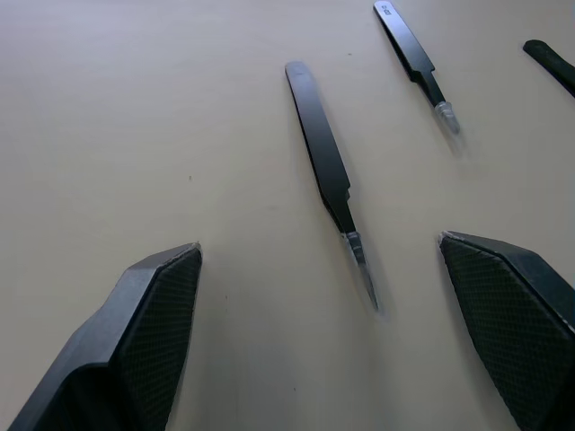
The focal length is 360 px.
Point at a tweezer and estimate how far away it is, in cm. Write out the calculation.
Location: (330, 172)
Endpoints: (319, 191), (349, 181)
Span in the image = sqrt((349 - 319)**2 + (191 - 181)**2) = 32 px
Physical span ~ 1.0 cm
Distance from the camera = focal length * physical span / span in the image = 360 * 1.0 / 32 = 11.2 cm
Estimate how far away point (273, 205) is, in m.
0.114
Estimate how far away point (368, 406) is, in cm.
8.6
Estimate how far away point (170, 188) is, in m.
0.115
